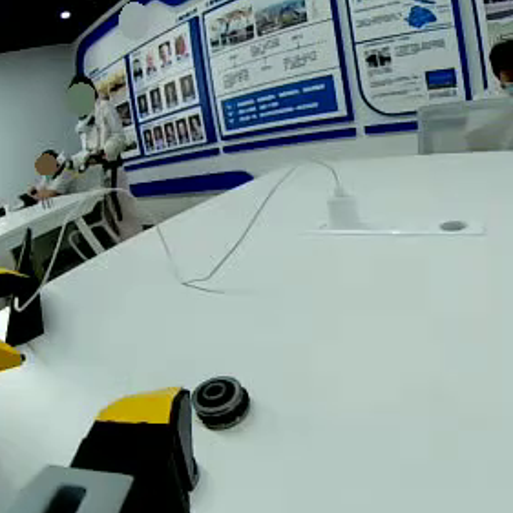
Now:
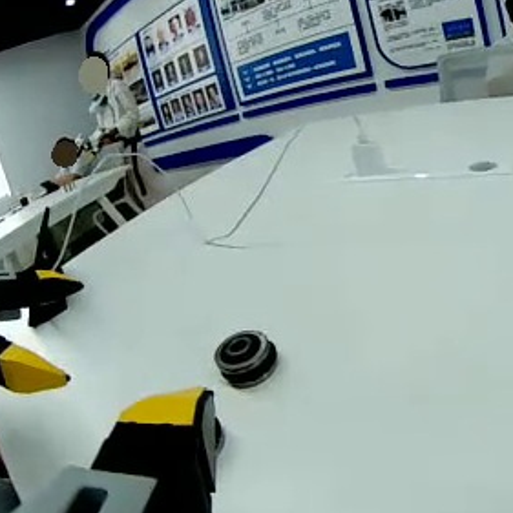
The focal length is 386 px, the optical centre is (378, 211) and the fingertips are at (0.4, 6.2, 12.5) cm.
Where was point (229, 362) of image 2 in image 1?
[204, 405]
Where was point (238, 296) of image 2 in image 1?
[212, 340]
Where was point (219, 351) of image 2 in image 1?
[196, 394]
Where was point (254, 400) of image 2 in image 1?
[228, 442]
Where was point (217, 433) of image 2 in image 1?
[192, 456]
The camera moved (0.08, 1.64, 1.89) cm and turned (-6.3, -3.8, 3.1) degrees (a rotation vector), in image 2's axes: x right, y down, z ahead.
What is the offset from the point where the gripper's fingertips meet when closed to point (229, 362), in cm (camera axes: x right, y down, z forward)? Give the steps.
In image 1: (204, 405)
Lens distortion: too large to triangulate
Depth by eye ≈ 23.0 cm
Right of the camera ≈ -9.9 cm
Down from the camera ≈ 10.1 cm
From the fingertips = (right, down, depth) − fingertips = (-9.9, 10.1, 23.0) − (0.4, 6.2, 12.5) = (-10.3, 3.9, 10.5) cm
Between the fingers? no
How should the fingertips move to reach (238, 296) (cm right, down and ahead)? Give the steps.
In image 1: (212, 340)
Lens distortion: too large to triangulate
Depth by eye ≈ 34.4 cm
Right of the camera ≈ -13.3 cm
Down from the camera ≈ 8.1 cm
From the fingertips = (right, down, depth) − fingertips = (-13.3, 8.1, 34.4) − (0.4, 6.2, 12.5) = (-13.7, 1.9, 21.9) cm
Between the fingers? no
